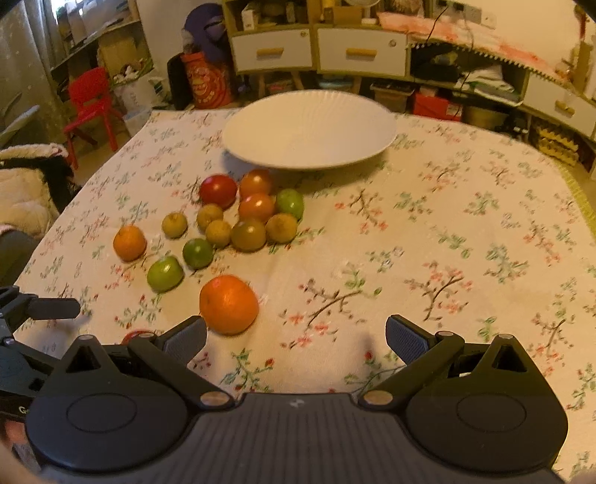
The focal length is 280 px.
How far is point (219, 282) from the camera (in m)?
0.183
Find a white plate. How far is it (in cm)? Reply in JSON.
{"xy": [297, 130], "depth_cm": 35.2}
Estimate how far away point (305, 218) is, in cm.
25.5
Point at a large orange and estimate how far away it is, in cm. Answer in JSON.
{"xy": [228, 305], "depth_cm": 17.6}
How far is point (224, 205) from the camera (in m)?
0.274
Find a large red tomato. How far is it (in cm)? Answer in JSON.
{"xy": [218, 188], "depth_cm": 26.4}
